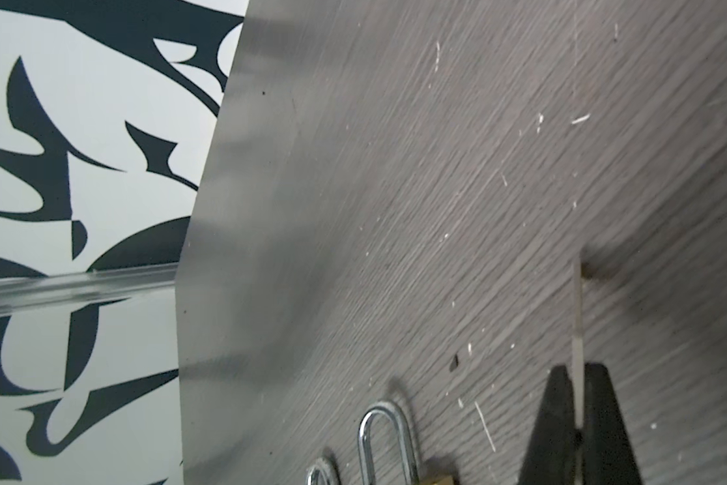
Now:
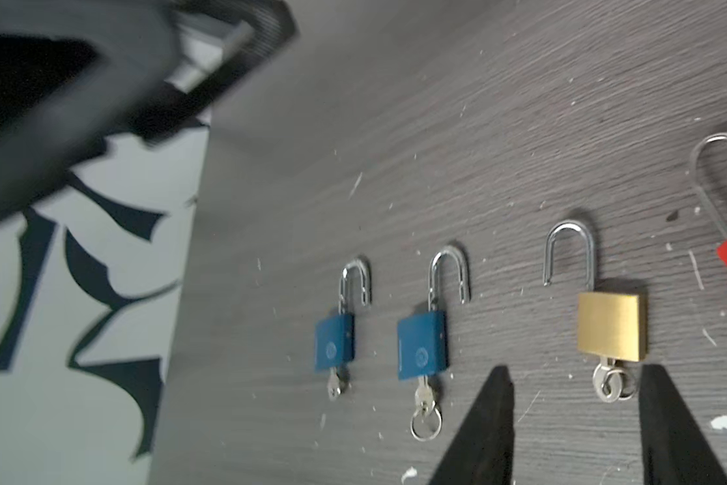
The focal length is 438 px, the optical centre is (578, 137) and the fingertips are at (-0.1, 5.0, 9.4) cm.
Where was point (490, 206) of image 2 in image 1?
[340, 397]
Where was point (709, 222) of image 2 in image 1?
[481, 360]
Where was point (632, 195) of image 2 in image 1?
[423, 347]
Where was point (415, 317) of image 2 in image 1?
out of view
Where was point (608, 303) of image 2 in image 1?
out of view
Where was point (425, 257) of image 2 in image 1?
[311, 474]
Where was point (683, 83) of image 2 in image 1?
[428, 199]
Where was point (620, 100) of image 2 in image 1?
[394, 237]
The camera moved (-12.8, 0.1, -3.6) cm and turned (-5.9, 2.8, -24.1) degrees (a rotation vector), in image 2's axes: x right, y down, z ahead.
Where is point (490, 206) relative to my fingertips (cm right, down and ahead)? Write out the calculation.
Same point in image 1: (340, 397)
Lens distortion: small
With the camera's turn undone = (340, 397) rotated by (5.9, -2.8, 24.1) degrees = (246, 228)
Disparity in x = 246 − 490 = -244 px
Pixels from centre = 246 − 578 = -332 px
Depth = (focal length × move right − pixels from centre × move ahead) / disparity = (438 × (-12.8) − (-332) × (-3.6)) / (-244) = (-5606.4 − 1195.2) / (-244) = -6801.6 / (-244) = 27.9 cm
Right of the camera ≈ -5.6 cm
Down from the camera ≈ 4.1 cm
Offset = (right, down, depth) − fingertips = (-5.6, 4.1, 27.9) − (-0.1, 5.0, 9.4) = (-5.5, -0.9, 18.5) cm
Between the fingers? no
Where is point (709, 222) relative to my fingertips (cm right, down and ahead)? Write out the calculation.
Same point in image 1: (481, 360)
Lens distortion: small
With the camera's turn undone = (481, 360) rotated by (5.9, -2.8, 24.1) degrees = (391, 249)
Disparity in x = 391 − 709 = -318 px
Pixels from centre = 391 − 578 = -187 px
Depth = (focal length × move right − pixels from centre × move ahead) / disparity = (438 × (-12.8) − (-187) × (-3.6)) / (-318) = (-5606.4 − 673.2) / (-318) = -6279.6 / (-318) = 19.7 cm
Right of the camera ≈ 5.9 cm
Down from the camera ≈ 3.6 cm
Offset = (right, down, depth) − fingertips = (5.9, 3.6, 19.7) − (-0.1, 5.0, 9.4) = (6.0, -1.4, 10.3) cm
Between the fingers? no
